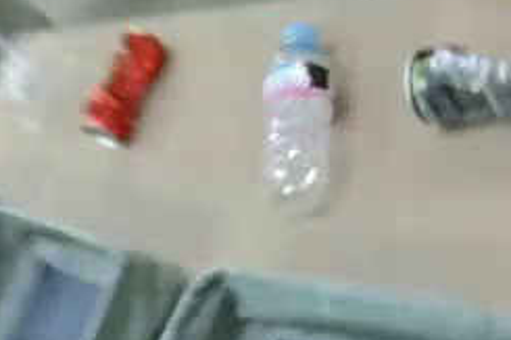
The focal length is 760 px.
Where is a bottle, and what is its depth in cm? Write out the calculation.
Location: (297, 90)
Edge pixels: (268, 119), (331, 118)
Size in the image = sqrt((331 - 268)^2 + (119 - 118)^2) = 63 px
Actual size ≈ 4.8 cm
Distance = focal length * actual size / size in the image = 760 * 4.8 / 63 = 57.9 cm
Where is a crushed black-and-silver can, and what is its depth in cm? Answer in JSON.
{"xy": [459, 88], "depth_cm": 48.1}
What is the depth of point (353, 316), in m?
0.44
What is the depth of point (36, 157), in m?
0.94
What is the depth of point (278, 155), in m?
0.56
